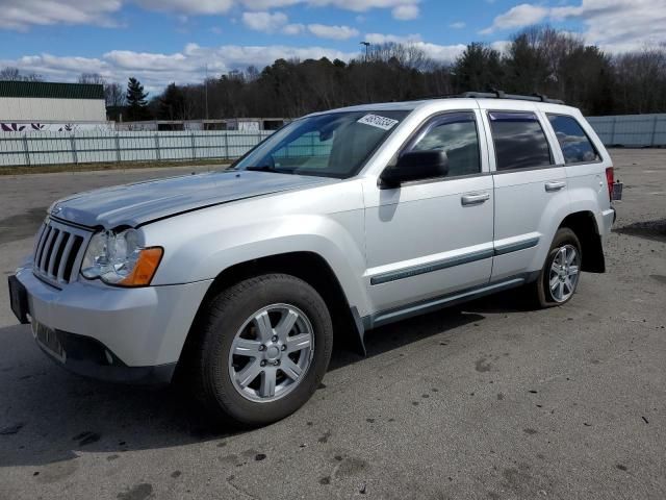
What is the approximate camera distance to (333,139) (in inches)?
162

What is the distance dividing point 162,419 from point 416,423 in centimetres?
146

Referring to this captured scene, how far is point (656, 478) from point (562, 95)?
74.5m

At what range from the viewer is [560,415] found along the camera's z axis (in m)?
3.26

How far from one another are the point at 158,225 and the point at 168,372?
72cm

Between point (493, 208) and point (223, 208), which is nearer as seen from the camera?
point (223, 208)

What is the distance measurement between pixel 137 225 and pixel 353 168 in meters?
1.41

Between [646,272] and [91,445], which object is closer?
[91,445]

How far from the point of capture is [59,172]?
27188 millimetres

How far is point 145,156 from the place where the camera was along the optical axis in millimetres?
33406

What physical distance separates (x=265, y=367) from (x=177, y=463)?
2.13 ft

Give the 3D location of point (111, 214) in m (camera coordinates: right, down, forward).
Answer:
(-1.15, -0.19, 2.98)

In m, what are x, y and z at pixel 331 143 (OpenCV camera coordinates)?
(-0.01, -0.76, 4.09)

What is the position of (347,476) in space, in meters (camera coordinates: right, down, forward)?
(0.07, 1.08, 2.72)

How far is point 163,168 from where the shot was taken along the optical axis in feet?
97.6

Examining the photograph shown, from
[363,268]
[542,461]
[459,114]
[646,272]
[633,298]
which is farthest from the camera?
[646,272]

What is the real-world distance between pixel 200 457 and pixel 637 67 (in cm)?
7487

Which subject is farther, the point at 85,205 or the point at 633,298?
the point at 633,298

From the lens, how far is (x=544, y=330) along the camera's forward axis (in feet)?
15.3

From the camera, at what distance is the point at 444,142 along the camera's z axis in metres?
4.04

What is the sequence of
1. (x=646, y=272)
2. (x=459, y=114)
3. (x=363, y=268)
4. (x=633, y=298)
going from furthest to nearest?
(x=646, y=272) → (x=633, y=298) → (x=459, y=114) → (x=363, y=268)

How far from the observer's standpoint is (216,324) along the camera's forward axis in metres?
2.88

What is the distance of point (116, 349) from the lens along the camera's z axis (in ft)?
8.96
